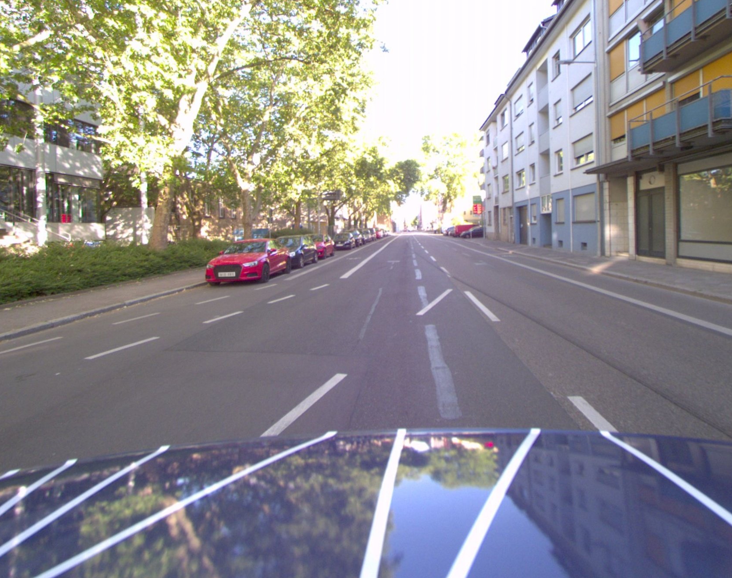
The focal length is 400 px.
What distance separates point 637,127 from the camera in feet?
43.5

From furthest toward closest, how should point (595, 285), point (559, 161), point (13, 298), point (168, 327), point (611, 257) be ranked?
1. point (559, 161)
2. point (611, 257)
3. point (595, 285)
4. point (13, 298)
5. point (168, 327)

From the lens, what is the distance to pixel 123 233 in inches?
1533

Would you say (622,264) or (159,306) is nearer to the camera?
(159,306)

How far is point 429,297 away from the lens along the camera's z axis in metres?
9.50

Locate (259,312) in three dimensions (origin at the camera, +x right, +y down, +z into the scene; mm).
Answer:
(-2194, 440, 8834)

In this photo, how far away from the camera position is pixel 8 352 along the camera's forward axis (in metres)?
7.08

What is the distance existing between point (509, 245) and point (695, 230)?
18.0 meters

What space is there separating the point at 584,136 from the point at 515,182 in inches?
515

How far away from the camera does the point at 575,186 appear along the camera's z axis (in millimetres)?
18818

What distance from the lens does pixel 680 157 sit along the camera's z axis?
1101cm

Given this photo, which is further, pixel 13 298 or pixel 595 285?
pixel 595 285

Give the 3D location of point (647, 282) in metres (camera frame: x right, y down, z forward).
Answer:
(7.79, -0.17, 10.25)

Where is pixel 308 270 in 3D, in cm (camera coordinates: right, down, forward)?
(-242, -91, 1765)

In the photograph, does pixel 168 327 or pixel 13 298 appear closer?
pixel 168 327

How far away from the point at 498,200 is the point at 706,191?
25.8 metres

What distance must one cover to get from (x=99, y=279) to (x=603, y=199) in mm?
18780

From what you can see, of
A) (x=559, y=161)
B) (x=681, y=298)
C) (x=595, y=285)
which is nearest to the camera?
(x=681, y=298)

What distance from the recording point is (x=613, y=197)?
1547cm

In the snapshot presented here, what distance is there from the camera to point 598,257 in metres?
16.4

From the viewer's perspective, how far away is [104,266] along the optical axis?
42.3 feet

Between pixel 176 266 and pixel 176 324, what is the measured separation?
8.05 meters

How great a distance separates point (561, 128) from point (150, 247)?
20639mm
